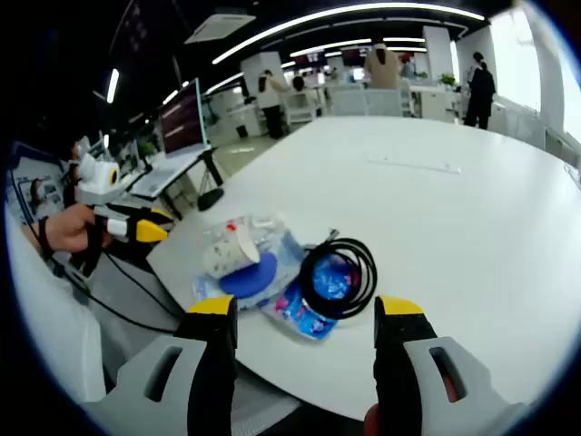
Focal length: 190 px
From this vantage point, how far off is the bright blue-pink pouch at pixel [309, 313]? I need it in mm. A rough figure will do. roughly 226 mm
Point [454, 288] and point [267, 52]: how much farther off is the second one? I need it in mm. A rough figure will do. roughly 3070 mm
What is the depth value of the blue round lid at pixel [250, 274]? I need it in mm. A rough figure will do. roughly 300 mm
Is the camera more than 900 mm away from point [424, 102]? Reply YES or NO. YES
Distance of point [396, 256] from the lens? I need it in mm. A rough figure will do. roughly 271 mm
Is it the case that point [312, 74] lies farther from the camera than point [201, 145]? Reply YES or NO. YES
